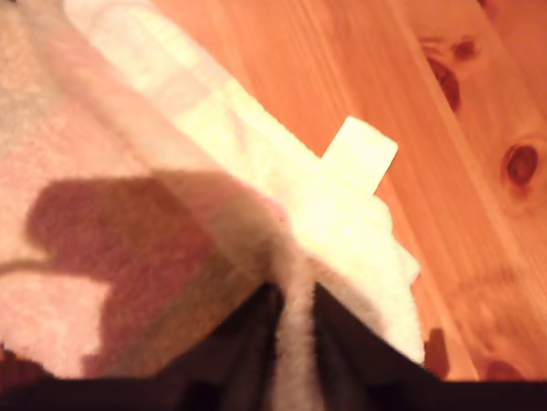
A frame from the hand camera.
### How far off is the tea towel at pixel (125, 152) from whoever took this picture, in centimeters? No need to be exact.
16 centimeters

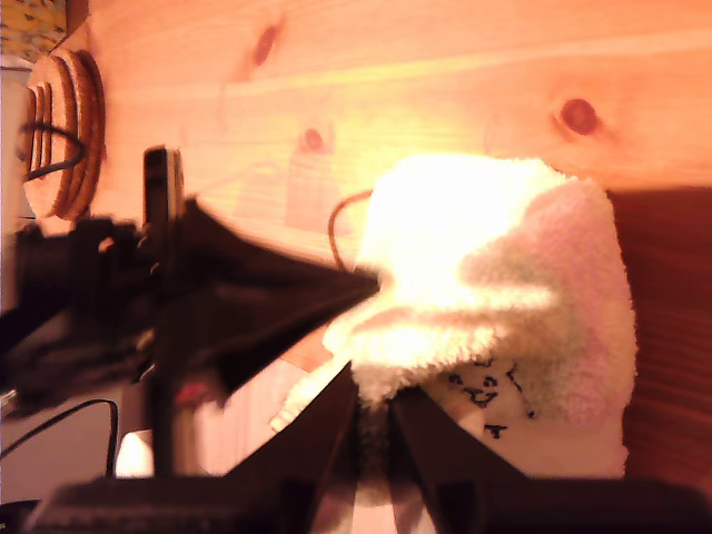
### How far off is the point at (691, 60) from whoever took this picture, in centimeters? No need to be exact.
17 centimeters

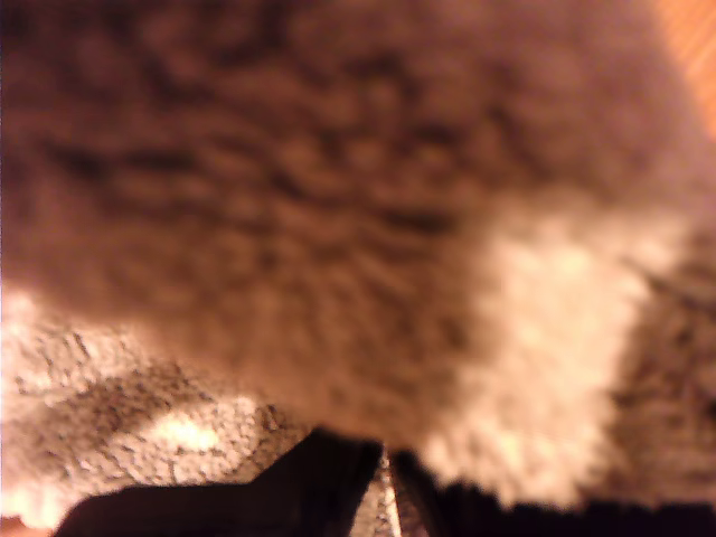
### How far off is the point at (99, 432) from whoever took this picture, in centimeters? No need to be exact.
11 centimeters

